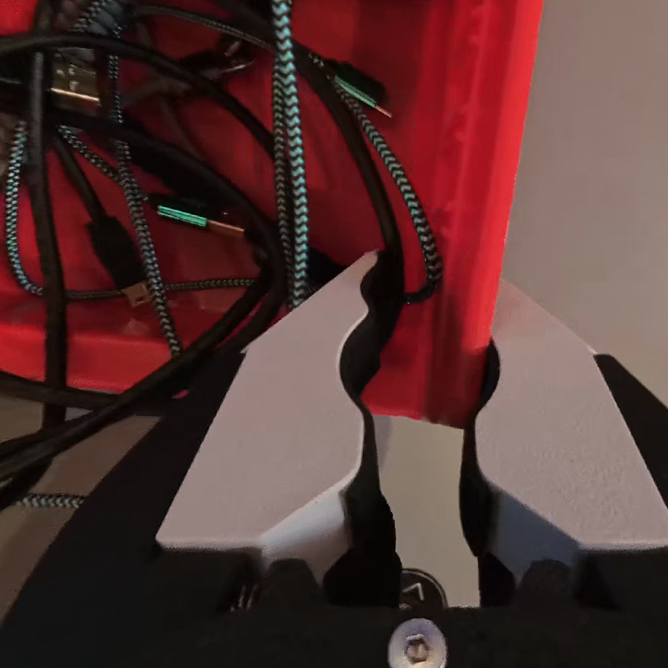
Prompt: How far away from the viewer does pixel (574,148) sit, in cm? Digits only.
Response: 19

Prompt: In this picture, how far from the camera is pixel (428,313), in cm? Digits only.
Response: 13

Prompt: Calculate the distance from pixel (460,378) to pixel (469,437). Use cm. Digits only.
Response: 3

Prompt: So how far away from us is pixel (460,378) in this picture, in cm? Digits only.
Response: 10

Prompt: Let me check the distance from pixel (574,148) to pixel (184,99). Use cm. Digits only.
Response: 15

